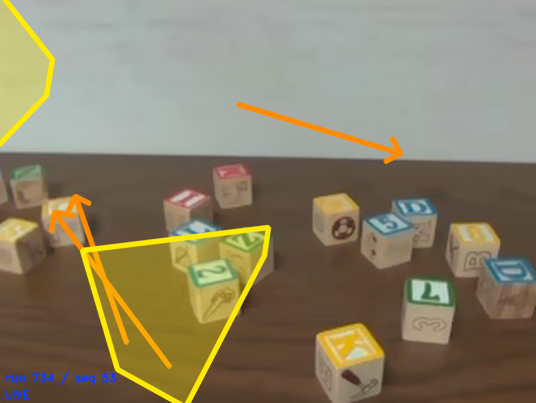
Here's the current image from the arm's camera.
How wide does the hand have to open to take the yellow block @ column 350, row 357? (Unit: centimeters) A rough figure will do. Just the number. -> 4
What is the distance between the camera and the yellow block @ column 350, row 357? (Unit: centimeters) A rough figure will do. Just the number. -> 30
